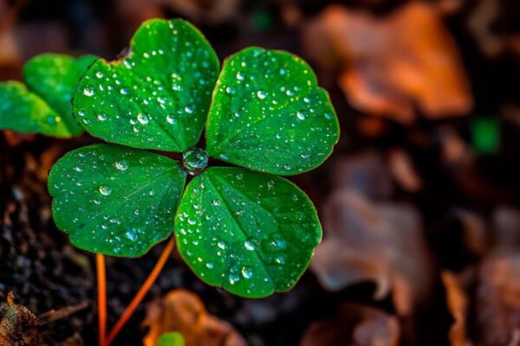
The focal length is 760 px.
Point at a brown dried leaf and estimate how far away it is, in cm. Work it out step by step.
Pixel: (373, 249)
Opposite edges: (323, 214), (429, 288)
Size in pixels = √((429 - 323)² + (288 - 214)²) = 129 px
Actual size ≈ 2.6 cm
Distance from the camera = focal length × actual size / size in pixels = 760 × 2.6 / 129 = 15.3 cm
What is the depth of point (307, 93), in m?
0.114
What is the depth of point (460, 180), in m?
0.172
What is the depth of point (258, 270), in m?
0.105
